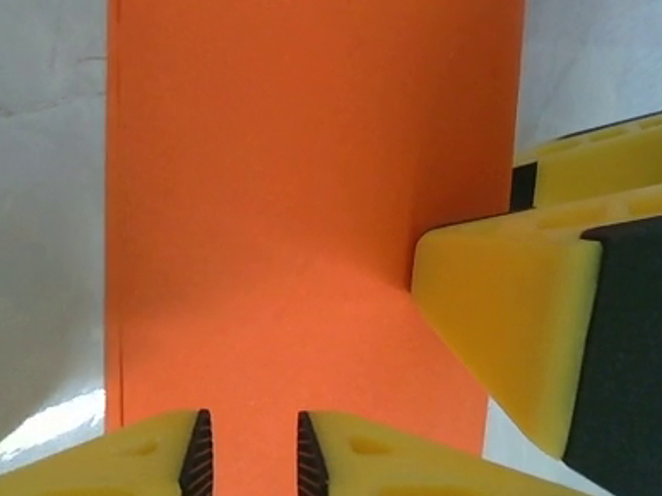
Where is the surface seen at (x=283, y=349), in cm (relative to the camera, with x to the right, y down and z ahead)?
(-0.9, 1.8, 12.4)

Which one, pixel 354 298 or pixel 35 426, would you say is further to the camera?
pixel 354 298

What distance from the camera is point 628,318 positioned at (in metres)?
0.10

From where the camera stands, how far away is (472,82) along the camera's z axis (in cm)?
13.9

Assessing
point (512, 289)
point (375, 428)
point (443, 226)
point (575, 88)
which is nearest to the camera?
point (375, 428)

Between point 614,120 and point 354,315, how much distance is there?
0.513ft

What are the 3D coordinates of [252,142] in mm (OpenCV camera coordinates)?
(-13, -17, 110)

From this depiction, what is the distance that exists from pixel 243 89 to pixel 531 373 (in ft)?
0.20

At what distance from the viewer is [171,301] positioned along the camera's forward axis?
107 mm

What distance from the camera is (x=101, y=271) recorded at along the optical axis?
98 millimetres

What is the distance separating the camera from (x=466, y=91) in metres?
0.14

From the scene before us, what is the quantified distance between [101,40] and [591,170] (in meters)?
0.12

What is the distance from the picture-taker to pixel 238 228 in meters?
0.11

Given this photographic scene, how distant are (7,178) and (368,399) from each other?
0.279 ft

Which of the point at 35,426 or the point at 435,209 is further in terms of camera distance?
the point at 435,209

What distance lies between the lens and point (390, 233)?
13.4cm

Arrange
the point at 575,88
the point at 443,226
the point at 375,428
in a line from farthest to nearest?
1. the point at 575,88
2. the point at 443,226
3. the point at 375,428

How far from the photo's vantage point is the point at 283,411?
0.13 metres

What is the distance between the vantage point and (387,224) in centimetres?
13.3

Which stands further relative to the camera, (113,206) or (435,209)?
(435,209)

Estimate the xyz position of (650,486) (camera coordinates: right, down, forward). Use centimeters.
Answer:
(4.6, 3.4, 10.5)

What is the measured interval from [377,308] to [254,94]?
5.1 cm

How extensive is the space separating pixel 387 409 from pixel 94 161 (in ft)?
0.27
